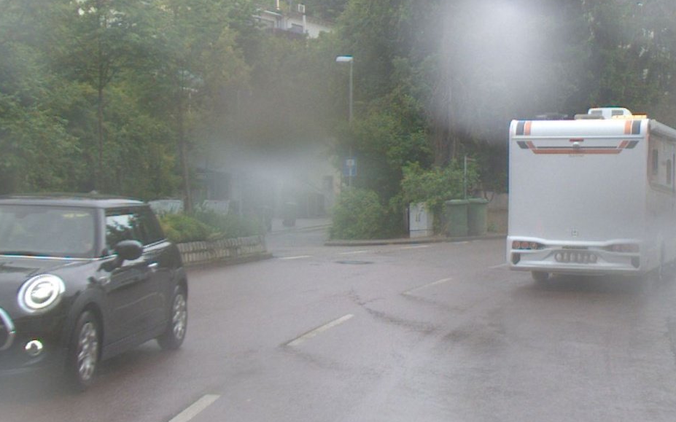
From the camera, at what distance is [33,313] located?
847 centimetres

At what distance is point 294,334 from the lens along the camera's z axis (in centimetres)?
1271

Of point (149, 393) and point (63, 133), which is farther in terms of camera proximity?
point (63, 133)

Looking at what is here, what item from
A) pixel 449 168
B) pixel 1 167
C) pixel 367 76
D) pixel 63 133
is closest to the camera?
pixel 1 167

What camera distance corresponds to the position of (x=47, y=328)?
849 centimetres

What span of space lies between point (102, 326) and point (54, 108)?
33060mm

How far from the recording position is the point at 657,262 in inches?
703

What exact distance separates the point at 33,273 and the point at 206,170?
54.0m

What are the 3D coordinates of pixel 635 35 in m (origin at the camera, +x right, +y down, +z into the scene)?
(12.09, -6.81, 47.15)

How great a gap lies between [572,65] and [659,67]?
930 centimetres

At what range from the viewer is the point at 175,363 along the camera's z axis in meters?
10.5

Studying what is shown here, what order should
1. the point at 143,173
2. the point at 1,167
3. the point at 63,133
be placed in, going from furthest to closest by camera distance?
the point at 143,173
the point at 63,133
the point at 1,167

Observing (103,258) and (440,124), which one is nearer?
(103,258)

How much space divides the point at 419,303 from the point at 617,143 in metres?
3.93

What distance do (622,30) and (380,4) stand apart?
20.0 m

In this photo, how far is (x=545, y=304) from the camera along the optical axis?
17604mm

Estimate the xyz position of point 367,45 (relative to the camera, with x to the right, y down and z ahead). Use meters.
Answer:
(1.49, -7.95, 59.12)

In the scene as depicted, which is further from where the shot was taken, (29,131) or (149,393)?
(29,131)

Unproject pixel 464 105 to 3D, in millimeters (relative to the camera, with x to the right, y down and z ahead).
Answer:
(4093, -3254, 37903)

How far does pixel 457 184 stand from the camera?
36.4m

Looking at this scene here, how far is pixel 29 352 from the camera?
28.0 feet

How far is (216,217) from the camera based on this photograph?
2360cm

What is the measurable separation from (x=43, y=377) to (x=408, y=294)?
9.32 metres
